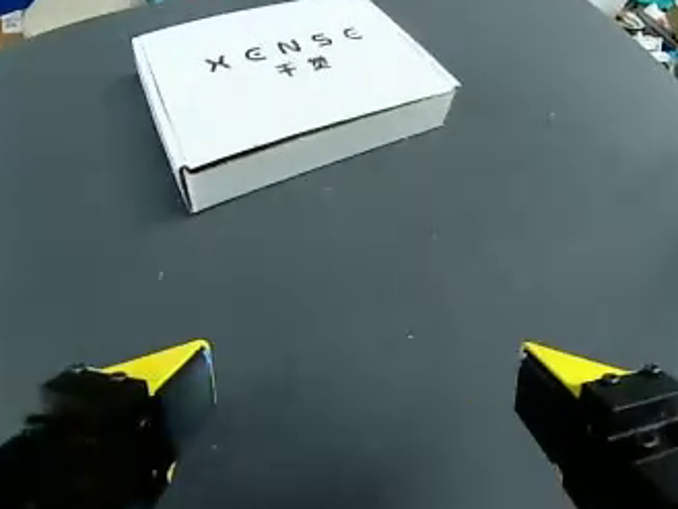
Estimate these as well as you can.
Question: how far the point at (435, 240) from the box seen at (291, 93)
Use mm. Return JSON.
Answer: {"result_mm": 125}

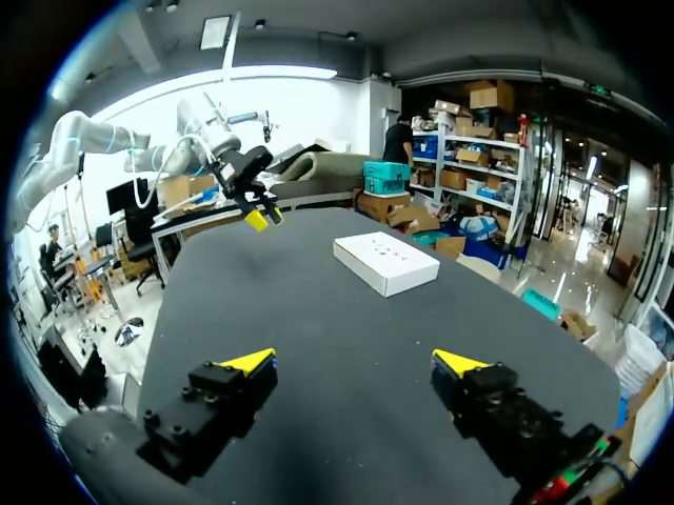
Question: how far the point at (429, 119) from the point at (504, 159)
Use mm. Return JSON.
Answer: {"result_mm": 1383}

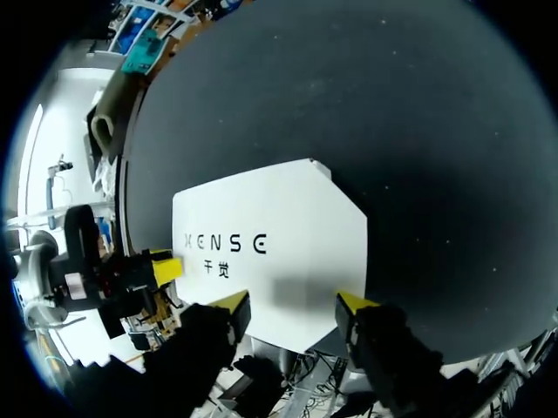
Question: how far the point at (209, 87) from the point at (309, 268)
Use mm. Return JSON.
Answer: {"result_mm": 321}

